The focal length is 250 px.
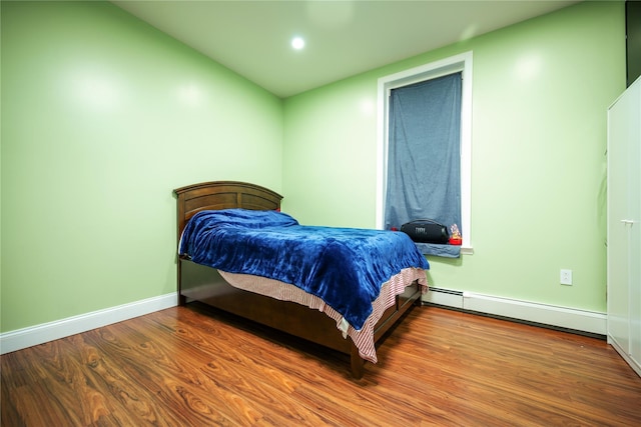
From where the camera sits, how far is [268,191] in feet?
11.6

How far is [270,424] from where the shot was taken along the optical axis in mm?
1105

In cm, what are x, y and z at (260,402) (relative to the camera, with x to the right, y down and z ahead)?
(-29, 93, 123)

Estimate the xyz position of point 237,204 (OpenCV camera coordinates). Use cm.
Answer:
(-101, -11, 309)

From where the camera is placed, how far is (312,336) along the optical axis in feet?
5.30

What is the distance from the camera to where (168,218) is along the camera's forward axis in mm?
2479

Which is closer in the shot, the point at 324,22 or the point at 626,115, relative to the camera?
the point at 626,115

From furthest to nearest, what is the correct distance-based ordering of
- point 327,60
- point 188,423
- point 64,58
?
point 327,60
point 64,58
point 188,423

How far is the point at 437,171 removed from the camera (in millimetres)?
2602

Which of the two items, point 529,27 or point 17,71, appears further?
point 529,27

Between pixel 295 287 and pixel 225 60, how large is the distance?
2720 millimetres

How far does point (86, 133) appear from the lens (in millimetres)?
1960

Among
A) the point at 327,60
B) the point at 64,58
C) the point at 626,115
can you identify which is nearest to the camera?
the point at 626,115

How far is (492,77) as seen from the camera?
7.68ft

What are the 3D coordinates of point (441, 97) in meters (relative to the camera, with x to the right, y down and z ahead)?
(1.24, -1.19, 2.59)

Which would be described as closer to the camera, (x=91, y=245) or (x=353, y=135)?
(x=91, y=245)

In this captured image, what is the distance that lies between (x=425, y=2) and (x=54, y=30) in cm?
280

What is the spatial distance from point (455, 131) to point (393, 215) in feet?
3.43

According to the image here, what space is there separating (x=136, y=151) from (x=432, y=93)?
2.92m

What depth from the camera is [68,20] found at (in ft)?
6.18

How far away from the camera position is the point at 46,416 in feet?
3.77

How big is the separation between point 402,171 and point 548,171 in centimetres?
122

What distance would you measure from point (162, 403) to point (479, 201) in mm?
2757
